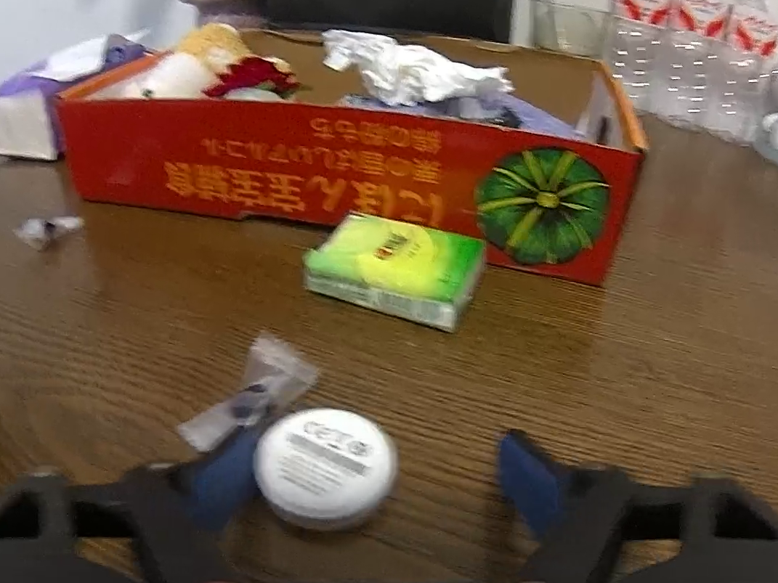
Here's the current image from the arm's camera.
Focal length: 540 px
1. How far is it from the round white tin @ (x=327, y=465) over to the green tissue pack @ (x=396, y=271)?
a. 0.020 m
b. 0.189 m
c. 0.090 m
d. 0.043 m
c. 0.090 m
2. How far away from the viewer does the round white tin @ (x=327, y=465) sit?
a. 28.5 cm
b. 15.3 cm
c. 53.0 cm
b. 15.3 cm
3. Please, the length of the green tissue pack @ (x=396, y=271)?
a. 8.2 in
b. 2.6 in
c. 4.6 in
b. 2.6 in
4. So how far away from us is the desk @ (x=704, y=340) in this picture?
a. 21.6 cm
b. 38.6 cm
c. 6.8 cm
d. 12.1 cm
a. 21.6 cm
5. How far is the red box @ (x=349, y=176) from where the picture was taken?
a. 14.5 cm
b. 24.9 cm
b. 24.9 cm
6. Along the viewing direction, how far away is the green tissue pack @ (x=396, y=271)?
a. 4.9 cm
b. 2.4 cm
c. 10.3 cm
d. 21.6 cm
d. 21.6 cm
